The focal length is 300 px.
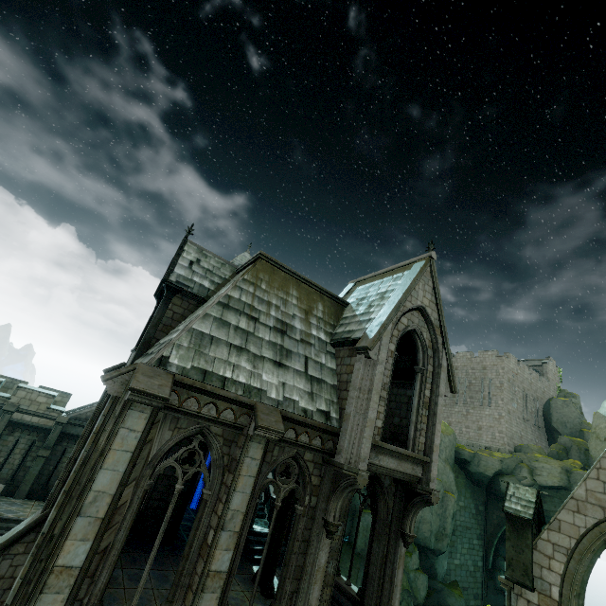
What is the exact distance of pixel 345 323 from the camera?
45.0 feet

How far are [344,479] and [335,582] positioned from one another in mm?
6277

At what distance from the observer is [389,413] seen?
14.1 meters

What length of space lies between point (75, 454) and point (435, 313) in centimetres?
1583

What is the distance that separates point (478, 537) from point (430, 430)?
2958 cm

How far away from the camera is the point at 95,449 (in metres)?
6.95

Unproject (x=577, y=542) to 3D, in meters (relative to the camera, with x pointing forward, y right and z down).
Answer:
(10.93, 9.89, 8.62)

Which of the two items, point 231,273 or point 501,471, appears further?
point 501,471

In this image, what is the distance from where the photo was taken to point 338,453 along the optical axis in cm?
1002

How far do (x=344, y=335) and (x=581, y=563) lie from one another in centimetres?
1149

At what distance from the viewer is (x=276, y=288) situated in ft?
42.2

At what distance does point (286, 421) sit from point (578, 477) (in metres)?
33.5

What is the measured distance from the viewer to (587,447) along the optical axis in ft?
105

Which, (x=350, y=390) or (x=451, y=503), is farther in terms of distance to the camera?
(x=451, y=503)

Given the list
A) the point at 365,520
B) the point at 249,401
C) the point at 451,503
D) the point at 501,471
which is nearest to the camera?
the point at 249,401

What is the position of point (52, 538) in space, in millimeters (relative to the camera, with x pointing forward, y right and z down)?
(6297, -5205, 4890)

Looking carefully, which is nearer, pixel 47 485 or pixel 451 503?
pixel 47 485

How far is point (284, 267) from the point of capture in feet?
45.0

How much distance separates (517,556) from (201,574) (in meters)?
12.2

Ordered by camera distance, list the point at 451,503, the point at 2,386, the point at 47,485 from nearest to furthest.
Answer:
the point at 47,485 → the point at 2,386 → the point at 451,503

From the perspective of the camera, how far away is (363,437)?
392 inches

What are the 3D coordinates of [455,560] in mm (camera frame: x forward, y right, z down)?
(28406, 14336, 24101)

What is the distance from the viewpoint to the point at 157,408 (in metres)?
7.29
